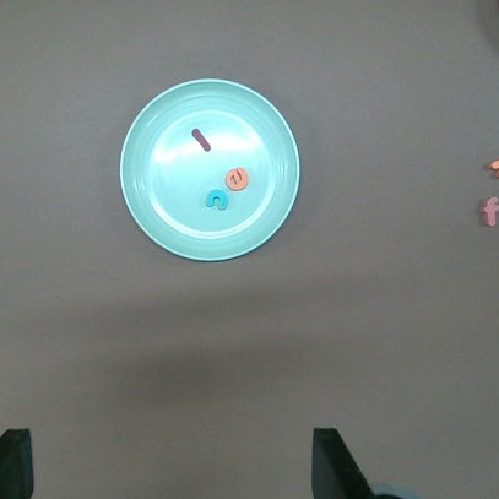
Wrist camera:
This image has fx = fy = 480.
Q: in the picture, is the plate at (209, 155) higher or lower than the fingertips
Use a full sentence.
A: In the picture, the plate at (209, 155) appears higher than the fingertips.
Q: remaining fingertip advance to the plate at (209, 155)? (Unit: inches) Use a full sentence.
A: The plate at (209, 155) lies ahead of the gripper tips, along the gripper axis, by 15.3 in.
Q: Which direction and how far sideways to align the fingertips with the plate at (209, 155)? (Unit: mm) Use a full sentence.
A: To be in line with the plate at (209, 155), the fingertips should slide 16 mm to the right.
